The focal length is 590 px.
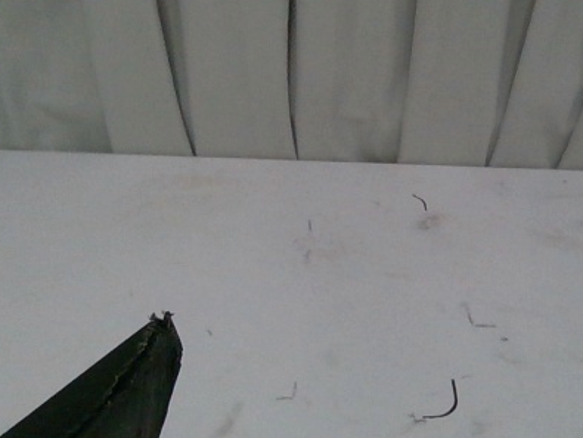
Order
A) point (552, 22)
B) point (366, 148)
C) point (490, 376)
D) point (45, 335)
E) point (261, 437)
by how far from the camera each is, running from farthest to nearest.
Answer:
point (366, 148) > point (552, 22) > point (45, 335) > point (490, 376) > point (261, 437)

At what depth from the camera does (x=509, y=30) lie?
56.5 cm

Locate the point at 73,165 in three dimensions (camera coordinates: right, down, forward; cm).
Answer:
(-24.6, -6.1, 69.4)

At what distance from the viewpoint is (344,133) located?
2.182 ft

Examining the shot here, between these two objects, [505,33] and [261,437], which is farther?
[505,33]

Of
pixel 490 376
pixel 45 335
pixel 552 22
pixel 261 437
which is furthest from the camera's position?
pixel 552 22

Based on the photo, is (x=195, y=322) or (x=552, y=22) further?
(x=552, y=22)

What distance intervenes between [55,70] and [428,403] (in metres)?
0.53

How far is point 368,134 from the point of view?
0.66m

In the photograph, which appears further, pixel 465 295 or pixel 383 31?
pixel 383 31

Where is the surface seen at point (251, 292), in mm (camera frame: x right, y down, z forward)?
(-32, 62, 503)

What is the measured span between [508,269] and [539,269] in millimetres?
29

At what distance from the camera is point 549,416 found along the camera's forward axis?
0.38 m

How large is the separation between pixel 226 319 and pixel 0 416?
0.532ft

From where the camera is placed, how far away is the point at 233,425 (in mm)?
391

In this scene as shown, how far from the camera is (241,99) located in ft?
2.13

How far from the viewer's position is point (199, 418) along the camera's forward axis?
0.40 metres

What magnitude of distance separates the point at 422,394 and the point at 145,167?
1.388 feet

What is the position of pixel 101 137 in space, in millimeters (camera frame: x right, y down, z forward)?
(-222, -96, 717)

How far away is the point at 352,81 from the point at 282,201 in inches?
5.79

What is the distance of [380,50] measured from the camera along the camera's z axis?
59.4 cm

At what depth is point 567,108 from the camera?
0.61m

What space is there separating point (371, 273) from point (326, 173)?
183 mm
